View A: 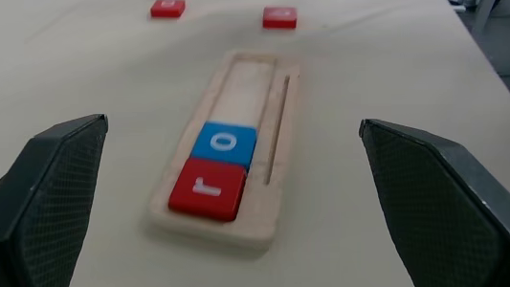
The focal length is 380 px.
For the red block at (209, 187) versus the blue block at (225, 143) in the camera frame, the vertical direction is down.
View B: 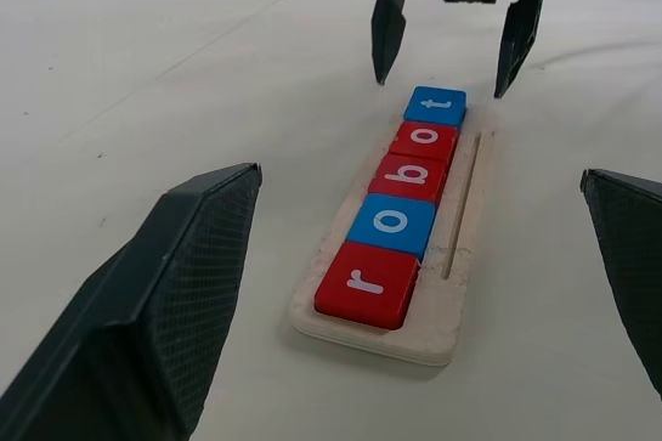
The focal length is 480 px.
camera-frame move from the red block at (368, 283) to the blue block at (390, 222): 8 mm right, 17 mm up and 25 mm forward
